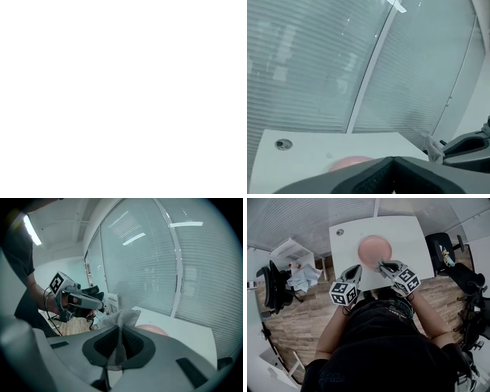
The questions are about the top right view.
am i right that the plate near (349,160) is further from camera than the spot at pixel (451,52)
No.
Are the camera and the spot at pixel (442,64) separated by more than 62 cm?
Yes.
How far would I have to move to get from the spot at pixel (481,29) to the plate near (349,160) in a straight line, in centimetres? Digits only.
213.6
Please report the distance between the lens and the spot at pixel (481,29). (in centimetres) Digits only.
103.5
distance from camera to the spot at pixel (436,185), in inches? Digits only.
1.8
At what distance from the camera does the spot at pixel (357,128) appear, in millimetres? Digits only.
653
